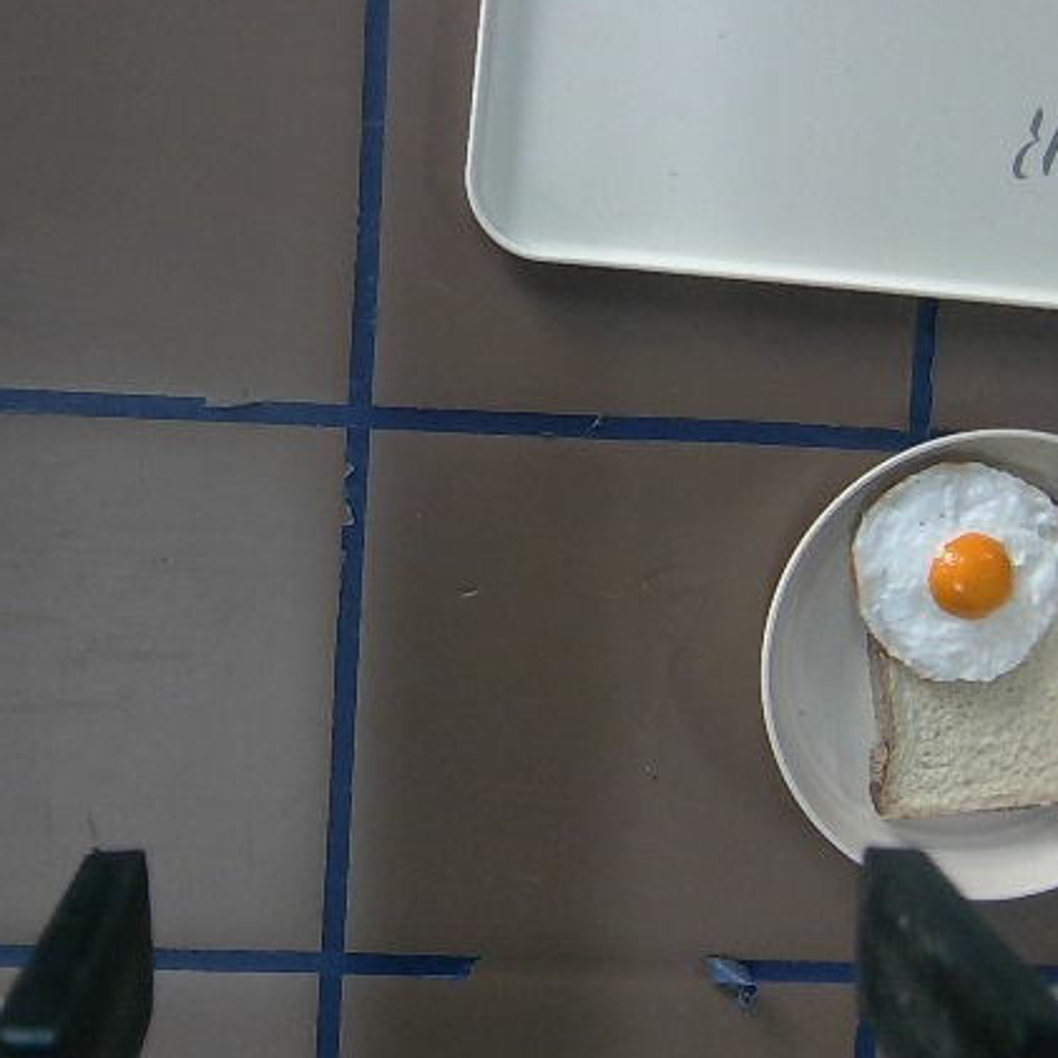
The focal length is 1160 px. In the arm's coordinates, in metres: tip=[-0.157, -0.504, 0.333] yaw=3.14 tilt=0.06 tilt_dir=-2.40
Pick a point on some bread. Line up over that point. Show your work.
Bread: at (1031, 735)
Spot straight below the gripper: (401, 542)
Error right in the picture ≈ 0.267 m
Error up in the picture ≈ -0.085 m
Picture right, in the arm's axes = (cos(yaw), sin(yaw)) = (cos(3.14), sin(3.14)) = (-1.000, 0.002)
Picture up, in the arm's axes = (-sin(yaw), cos(yaw)) = (-0.002, -1.000)
Move = error right * picture right + error up * picture up = 0.267 * (-1.000, 0.002) + (-0.085) * (-0.002, -1.000) = (-0.267, 0.086) m
Target = tip + move = (-0.157, -0.504) + (-0.267, 0.086) = (-0.424, -0.418) m
Distance to move = sqrt((-0.267)^2 + 0.086^2) = 0.281 m
Lined up before moving (within 0.02 m)? 0.281 >= 0.02, so no
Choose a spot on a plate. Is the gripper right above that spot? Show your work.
Plate: at (1008, 853)
Spot straight below the gripper: (401, 542)
Error right in the picture ≈ 0.261 m
Error up in the picture ≈ -0.139 m
Picture right, in the arm's axes = (cos(yaw), sin(yaw)) = (cos(3.14), sin(3.14)) = (-1.000, 0.002)
Picture up, in the arm's axes = (-sin(yaw), cos(yaw)) = (-0.002, -1.000)
Move = error right * picture right + error up * picture up = 0.261 * (-1.000, 0.002) + (-0.139) * (-0.002, -1.000) = (-0.261, 0.140) m
Target = tip + move = (-0.157, -0.504) + (-0.261, 0.140) = (-0.418, -0.364) m
Distance to move = sqrt((-0.261)^2 + 0.140^2) = 0.296 m
Lined up (within 0.02 m)? 0.296 >= 0.02, so no
